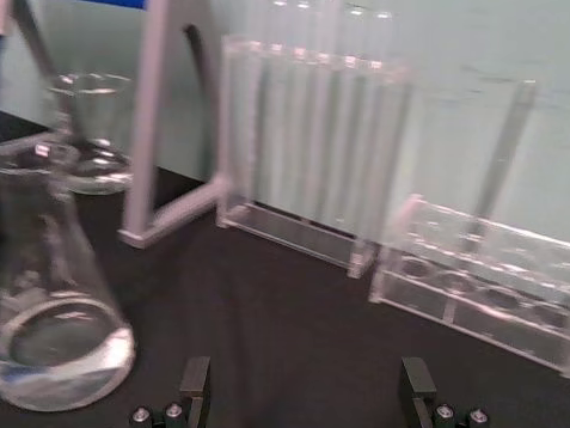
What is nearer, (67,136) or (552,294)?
(552,294)

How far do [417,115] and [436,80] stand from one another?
0.110 ft

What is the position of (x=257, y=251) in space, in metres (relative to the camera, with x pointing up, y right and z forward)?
(-0.036, -0.026, 0.447)

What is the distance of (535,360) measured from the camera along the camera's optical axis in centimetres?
34.4

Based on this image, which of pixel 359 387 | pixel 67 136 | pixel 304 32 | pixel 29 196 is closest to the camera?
pixel 29 196

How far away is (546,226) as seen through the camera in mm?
390

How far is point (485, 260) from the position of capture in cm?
40.9

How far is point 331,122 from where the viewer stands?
0.459 metres

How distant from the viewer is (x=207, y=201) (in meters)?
0.505

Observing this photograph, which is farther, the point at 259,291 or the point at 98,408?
the point at 259,291

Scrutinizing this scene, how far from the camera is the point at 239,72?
0.425m

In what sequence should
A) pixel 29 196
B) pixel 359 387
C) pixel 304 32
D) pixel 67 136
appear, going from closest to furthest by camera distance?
pixel 29 196, pixel 359 387, pixel 304 32, pixel 67 136

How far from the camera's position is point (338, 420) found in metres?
0.287

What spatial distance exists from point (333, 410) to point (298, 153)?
0.274 metres

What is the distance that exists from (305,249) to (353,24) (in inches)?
7.97

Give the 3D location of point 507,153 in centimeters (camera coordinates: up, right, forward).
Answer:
(5.0, 18.2, 38.6)

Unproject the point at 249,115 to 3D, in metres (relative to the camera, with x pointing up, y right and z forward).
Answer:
(0.092, -0.033, 0.440)

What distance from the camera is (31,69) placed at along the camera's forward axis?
2.230ft

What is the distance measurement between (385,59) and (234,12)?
18.8 centimetres

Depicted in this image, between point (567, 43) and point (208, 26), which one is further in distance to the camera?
point (208, 26)

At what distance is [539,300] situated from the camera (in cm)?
39.0

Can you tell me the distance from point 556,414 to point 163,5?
41.4cm

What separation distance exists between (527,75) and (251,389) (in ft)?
1.003
